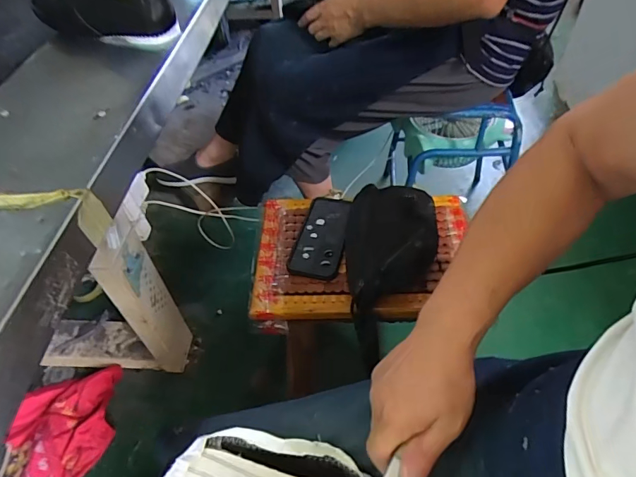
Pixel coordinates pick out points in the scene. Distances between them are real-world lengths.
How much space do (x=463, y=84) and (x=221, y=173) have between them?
78.8 cm

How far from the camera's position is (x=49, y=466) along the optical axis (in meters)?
0.902

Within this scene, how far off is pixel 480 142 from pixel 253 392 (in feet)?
2.729

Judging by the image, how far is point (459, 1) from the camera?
68.3 cm

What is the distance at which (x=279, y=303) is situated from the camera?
2.075ft

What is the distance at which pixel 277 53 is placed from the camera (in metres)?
0.958

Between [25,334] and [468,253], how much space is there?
38.1 cm

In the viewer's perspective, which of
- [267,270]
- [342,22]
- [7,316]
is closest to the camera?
[7,316]

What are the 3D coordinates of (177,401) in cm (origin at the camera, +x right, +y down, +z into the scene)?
(-34.1, 39.5, 103.4)

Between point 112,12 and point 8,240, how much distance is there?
0.436 metres

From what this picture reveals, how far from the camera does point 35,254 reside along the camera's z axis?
38.8cm

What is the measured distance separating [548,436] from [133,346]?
3.039 feet

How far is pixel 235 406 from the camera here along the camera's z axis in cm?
106.1

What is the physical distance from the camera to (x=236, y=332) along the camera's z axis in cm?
115.8

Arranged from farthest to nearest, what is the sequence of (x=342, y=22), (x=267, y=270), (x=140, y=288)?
(x=342, y=22), (x=140, y=288), (x=267, y=270)

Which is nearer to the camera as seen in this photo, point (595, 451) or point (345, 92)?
point (595, 451)

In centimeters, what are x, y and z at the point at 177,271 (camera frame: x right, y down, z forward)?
(-41.9, 9.8, 127.1)

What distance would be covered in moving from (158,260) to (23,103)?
758 millimetres

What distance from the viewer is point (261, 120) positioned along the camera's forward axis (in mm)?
947

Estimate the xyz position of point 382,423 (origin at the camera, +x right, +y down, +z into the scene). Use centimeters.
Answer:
(5.2, 15.0, 34.3)

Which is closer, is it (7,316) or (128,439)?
(7,316)

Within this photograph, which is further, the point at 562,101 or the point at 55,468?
the point at 562,101

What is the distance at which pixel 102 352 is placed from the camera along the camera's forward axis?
100.3 cm
